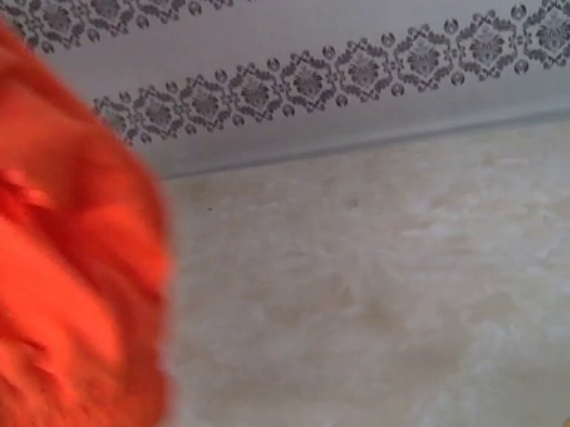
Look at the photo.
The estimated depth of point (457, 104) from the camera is 61.3 centimetres.
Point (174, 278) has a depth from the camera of 55.5 centimetres.
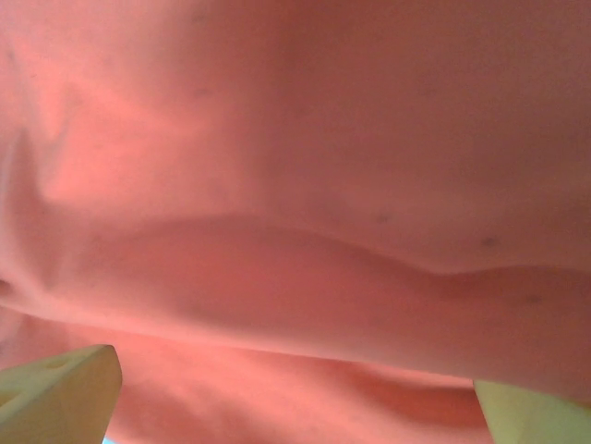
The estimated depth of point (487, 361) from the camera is 8.7 centimetres.
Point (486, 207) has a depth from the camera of 8.4 centimetres.
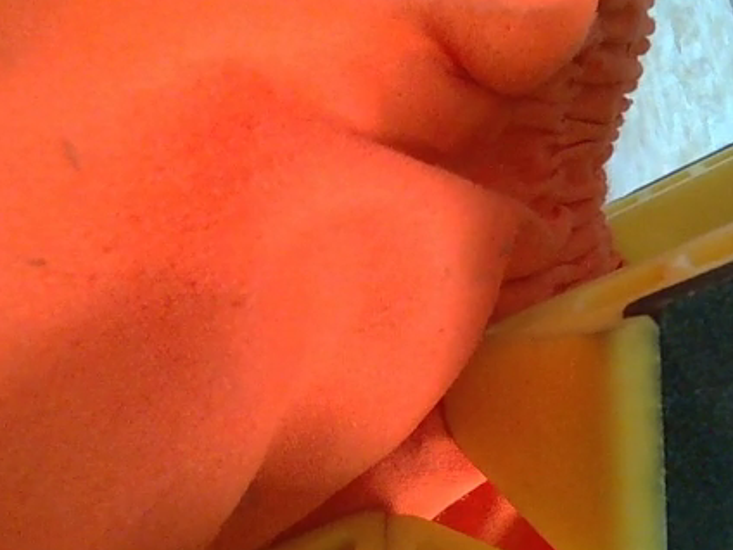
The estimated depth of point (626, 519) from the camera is 6.6 centimetres.
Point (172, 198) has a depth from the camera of 6.1 centimetres.
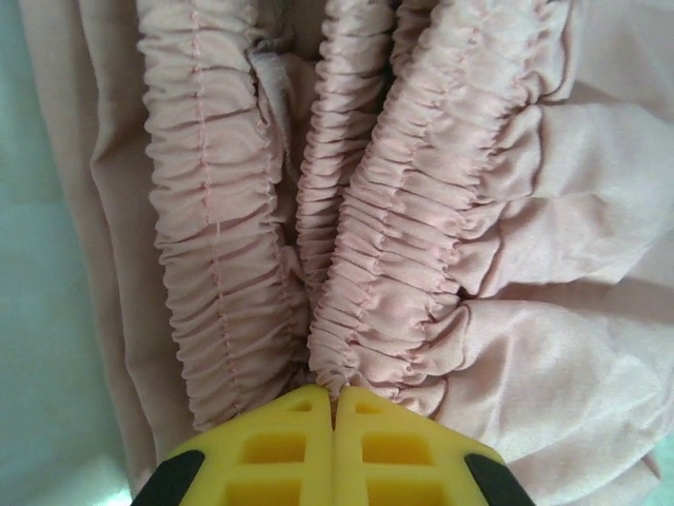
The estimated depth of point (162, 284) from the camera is 9.2 centimetres.
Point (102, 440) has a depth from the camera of 9.0 centimetres.
